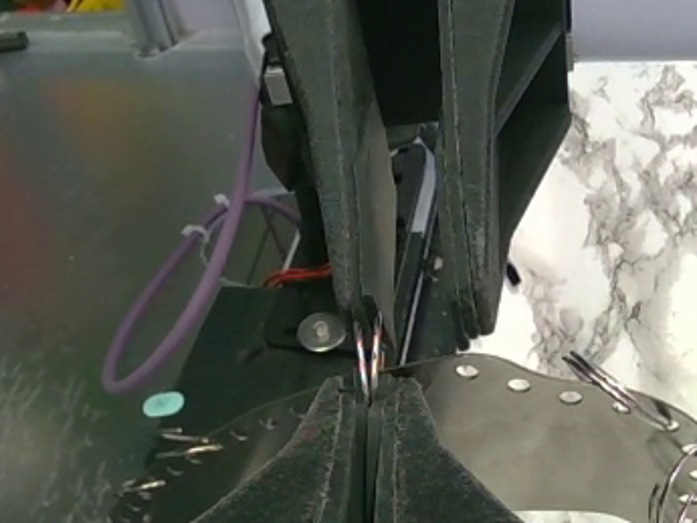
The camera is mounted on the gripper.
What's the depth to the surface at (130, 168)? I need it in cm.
63.5
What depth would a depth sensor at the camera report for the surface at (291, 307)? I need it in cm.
49.2
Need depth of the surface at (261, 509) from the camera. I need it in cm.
8.4
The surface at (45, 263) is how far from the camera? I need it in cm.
56.6
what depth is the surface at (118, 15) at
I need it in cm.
83.4
